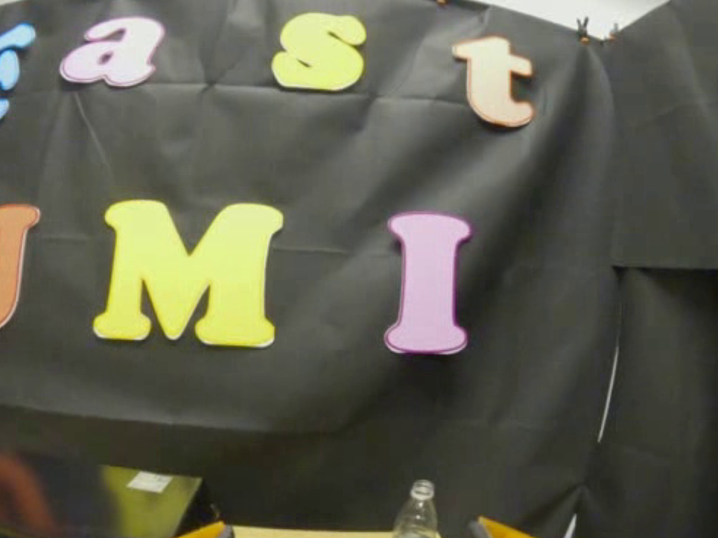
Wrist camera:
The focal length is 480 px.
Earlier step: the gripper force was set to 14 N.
**Question:** Depth to the spot at <12, 416>, please.
**Answer:** Looking through the camera, the spot at <12, 416> is about 70.5 cm away.

**Question:** Quick one: depth of the spot at <327, 476>?
**Answer:** From the viewpoint of this photo, the spot at <327, 476> is 80.5 cm away.

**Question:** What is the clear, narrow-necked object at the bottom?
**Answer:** It is a transparent bottle.

**Question:** Which one is deeper in the image, the spot at <53, 446> or the spot at <64, 508>?
**Answer:** Between the spot at <64, 508> and the spot at <53, 446>, the object deeper in the scene is the spot at <53, 446>.

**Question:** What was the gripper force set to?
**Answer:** The gripper force was set to 14 N.

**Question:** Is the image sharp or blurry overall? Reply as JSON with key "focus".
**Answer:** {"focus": "slightly blurry"}

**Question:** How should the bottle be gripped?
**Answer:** Gently, around its body, keeping it upright.

